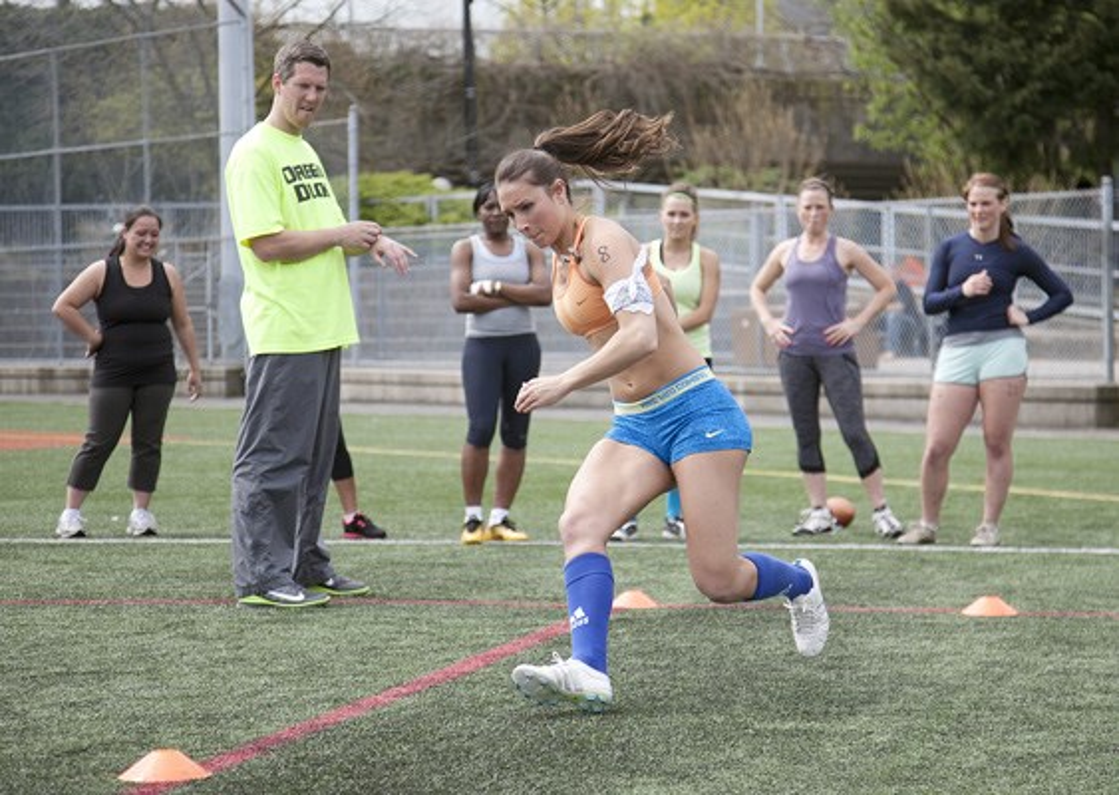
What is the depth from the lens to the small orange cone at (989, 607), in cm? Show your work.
Opposite edges: (961, 610), (1017, 610)
Actual size across the view ≈ 23.3 cm
Apparent size = 1017 − 961 = 56 px
Focal length ≈ 1900 px
Depth = focal length × actual size / apparent size = 1900 × 23.3 / 56 = 790.5 cm
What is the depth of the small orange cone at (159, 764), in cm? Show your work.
Opposite edges: (118, 777), (210, 773)
Actual size across the view ≈ 24.6 cm
Apparent size = √((210 − 118)² + (777 − 773)²) = 92 px
Depth = focal length × actual size / apparent size = 1900 × 24.6 / 92 = 508.0 cm
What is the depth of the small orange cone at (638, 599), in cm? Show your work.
Opposite edges: (612, 605), (658, 604)
Actual size across the view ≈ 19.8 cm
Apparent size = √((658 − 612)² + (605 − 604)²) = 46 px
Depth = focal length × actual size / apparent size = 1900 × 19.8 / 46 = 817.8 cm
